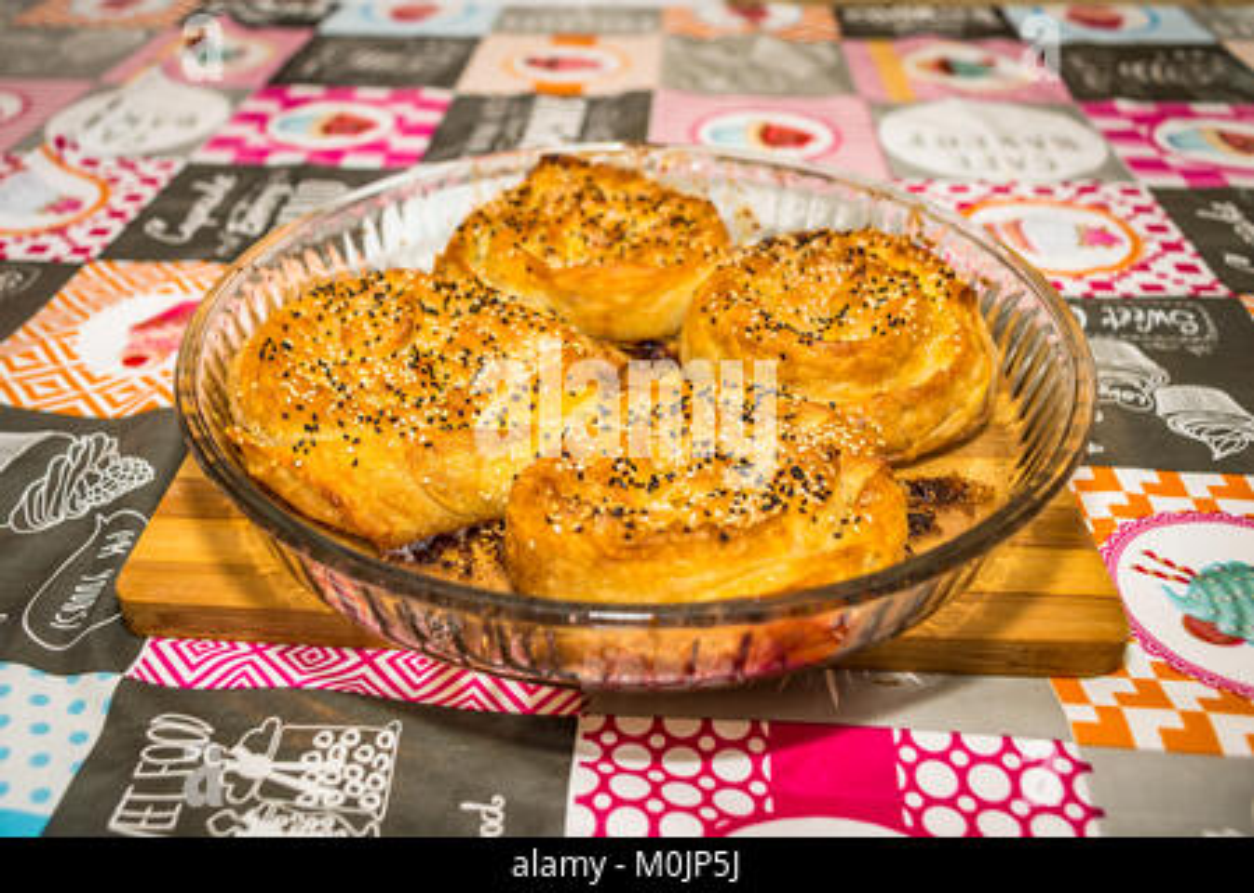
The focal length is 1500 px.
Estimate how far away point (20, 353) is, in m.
0.597
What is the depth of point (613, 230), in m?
0.590
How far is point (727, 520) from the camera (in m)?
0.437
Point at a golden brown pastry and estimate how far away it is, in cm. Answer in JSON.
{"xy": [707, 514], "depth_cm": 44.0}
